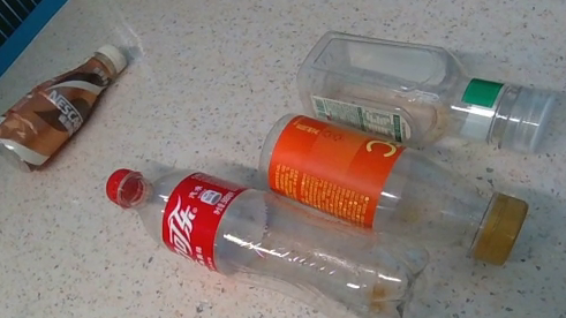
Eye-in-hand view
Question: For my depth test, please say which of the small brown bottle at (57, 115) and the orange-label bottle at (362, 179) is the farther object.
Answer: small brown bottle

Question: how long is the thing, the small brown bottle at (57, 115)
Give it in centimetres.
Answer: 16.4

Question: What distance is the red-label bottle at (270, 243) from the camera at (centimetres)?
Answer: 28.3

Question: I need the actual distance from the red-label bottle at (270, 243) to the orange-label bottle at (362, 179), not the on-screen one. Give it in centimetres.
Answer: 6.8

